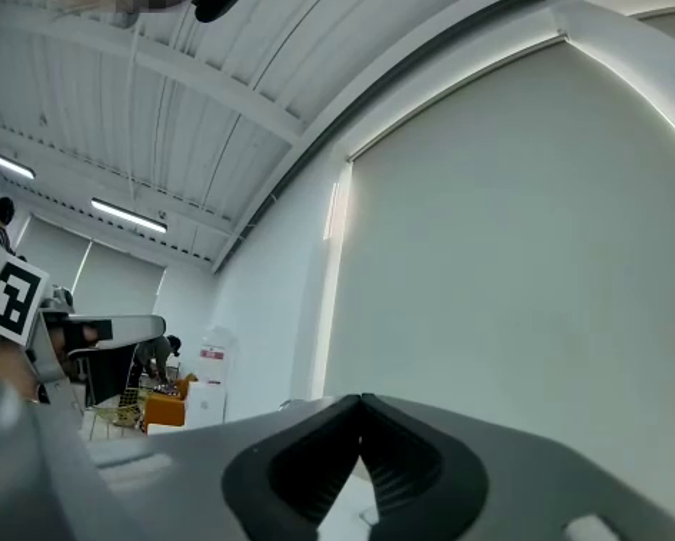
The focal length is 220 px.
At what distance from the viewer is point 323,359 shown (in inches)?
38.13

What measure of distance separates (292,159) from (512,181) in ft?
5.424

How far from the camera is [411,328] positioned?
0.695 metres

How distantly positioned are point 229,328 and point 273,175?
156.8 centimetres

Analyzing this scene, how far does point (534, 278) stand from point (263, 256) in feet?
5.987

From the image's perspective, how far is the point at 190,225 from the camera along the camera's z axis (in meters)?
3.201

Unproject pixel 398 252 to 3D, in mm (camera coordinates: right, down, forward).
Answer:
(249, -76, 865)

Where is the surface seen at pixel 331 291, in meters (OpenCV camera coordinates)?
(-0.034, 0.106, 1.105)

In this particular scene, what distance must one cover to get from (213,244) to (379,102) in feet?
11.854

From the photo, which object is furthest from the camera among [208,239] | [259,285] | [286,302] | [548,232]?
[208,239]

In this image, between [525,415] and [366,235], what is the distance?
953mm

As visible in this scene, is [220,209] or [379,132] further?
[220,209]

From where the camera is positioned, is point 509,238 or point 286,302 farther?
point 286,302

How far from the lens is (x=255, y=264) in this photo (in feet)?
6.632

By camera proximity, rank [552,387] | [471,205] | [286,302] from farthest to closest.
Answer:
[286,302]
[471,205]
[552,387]

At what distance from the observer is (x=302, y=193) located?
5.288 ft

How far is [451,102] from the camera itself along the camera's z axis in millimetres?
916

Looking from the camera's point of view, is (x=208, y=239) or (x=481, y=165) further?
(x=208, y=239)

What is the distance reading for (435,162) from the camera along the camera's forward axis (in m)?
0.871

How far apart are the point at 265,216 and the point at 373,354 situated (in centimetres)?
212.2

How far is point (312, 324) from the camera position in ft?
3.229

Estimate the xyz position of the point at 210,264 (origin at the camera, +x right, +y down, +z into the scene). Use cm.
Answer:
(-272.1, -16.4, 438.6)

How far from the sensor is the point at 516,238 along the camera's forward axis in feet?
1.658
